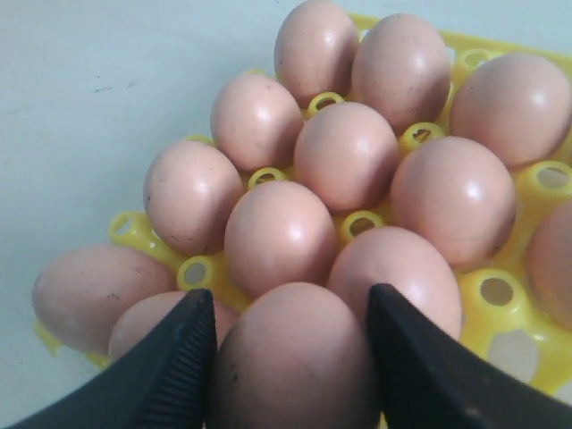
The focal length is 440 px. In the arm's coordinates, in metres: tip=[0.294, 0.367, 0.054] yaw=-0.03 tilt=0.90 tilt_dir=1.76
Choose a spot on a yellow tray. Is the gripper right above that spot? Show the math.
Yellow tray: at (134, 227)
Where the gripper would land: (290, 319)
Gap right in the picture ≈ -0.078 m
Gap up in the picture ≈ 0.053 m
Picture right, in the arm's axes = (cos(yaw), sin(yaw)) = (cos(-0.03), sin(-0.03)) = (1.000, -0.030)
Picture up, in the arm's axes = (-sin(yaw), cos(yaw)) = (0.030, 1.000)
Move = gap right × picture right + gap up × picture up = -0.078 × (1.000, -0.030) + 0.053 × (0.030, 1.000) = (-0.076, 0.055) m
Target = tip + move = (0.294, 0.367) + (-0.076, 0.055) = (0.218, 0.422) m
Length of the move = √((-0.076)² + 0.055²) = 0.094 m
Lined up (within 0.02 m)? 0.094 ≥ 0.02, so no
